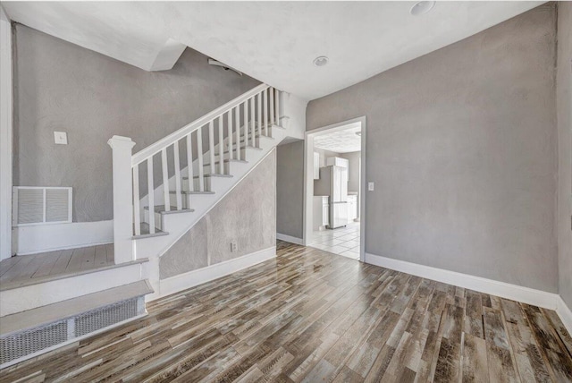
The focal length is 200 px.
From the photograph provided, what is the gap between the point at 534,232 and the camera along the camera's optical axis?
6.24ft

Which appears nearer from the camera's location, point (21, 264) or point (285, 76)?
point (21, 264)

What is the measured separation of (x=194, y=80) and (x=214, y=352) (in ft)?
11.2

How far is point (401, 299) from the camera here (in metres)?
2.01

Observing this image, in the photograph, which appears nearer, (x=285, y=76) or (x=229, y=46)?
(x=229, y=46)

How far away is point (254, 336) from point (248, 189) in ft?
5.76

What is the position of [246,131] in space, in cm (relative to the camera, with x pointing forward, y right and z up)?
(273, -53, 80)

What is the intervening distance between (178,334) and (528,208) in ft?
10.6

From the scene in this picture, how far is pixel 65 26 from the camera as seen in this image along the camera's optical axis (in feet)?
6.39

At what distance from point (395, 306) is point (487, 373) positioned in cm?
71

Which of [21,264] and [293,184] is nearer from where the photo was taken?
[21,264]

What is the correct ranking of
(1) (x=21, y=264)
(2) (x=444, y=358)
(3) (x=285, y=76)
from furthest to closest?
(3) (x=285, y=76), (1) (x=21, y=264), (2) (x=444, y=358)

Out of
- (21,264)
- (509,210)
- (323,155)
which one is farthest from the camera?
(323,155)

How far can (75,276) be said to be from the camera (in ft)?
5.01

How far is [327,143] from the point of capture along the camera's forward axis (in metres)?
6.08

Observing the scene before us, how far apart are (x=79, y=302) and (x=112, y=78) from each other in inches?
94.0

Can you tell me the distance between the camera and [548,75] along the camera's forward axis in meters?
1.84

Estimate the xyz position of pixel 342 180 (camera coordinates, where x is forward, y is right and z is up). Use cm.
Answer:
(591, 164, 32)

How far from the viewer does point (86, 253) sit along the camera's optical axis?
6.54 ft

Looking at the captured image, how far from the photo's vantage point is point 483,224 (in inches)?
83.8

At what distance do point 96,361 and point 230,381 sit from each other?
896 millimetres

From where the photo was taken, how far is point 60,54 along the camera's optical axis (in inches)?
83.8

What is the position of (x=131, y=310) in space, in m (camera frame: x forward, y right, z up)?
(1.69, -1.27, -0.97)
